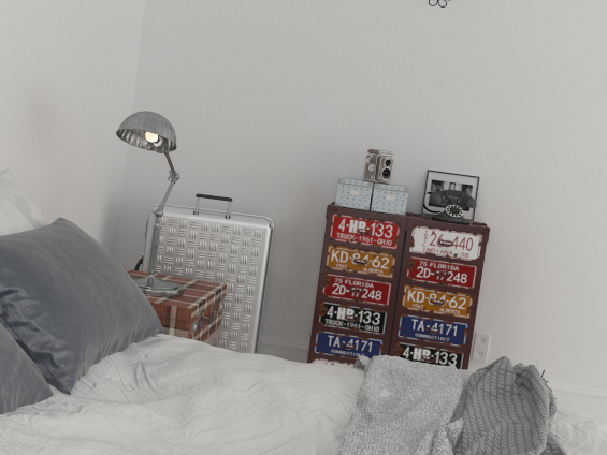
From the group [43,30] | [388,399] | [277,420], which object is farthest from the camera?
[43,30]

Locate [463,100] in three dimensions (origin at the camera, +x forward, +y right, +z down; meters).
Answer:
(4.61, 0.78, -0.62)

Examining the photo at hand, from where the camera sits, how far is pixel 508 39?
15.0ft

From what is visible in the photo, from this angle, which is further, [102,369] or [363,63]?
[363,63]

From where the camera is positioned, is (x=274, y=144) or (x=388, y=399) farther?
(x=274, y=144)

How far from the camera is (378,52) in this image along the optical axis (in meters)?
4.64

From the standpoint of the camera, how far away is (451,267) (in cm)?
440

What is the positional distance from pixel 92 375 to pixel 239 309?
212cm

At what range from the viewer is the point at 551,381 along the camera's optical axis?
4662mm

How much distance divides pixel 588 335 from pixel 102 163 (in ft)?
8.11

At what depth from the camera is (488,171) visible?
4621 mm

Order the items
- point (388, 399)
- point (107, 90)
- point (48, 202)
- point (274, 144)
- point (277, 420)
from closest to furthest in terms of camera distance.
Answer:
point (277, 420) < point (388, 399) < point (48, 202) < point (107, 90) < point (274, 144)

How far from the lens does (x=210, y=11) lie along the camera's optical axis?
4.72 metres

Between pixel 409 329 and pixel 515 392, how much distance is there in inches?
65.8

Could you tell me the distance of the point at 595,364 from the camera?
15.2 ft

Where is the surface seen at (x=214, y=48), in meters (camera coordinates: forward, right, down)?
(4.73, -0.44, -0.89)

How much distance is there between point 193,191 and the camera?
4.80 metres

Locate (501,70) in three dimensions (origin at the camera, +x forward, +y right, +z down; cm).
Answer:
(458, 95, -76)

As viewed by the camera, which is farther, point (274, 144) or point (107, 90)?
point (274, 144)

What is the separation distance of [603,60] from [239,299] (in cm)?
207

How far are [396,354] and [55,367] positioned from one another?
2.41m

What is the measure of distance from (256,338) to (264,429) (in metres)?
2.26

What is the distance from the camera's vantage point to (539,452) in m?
2.13
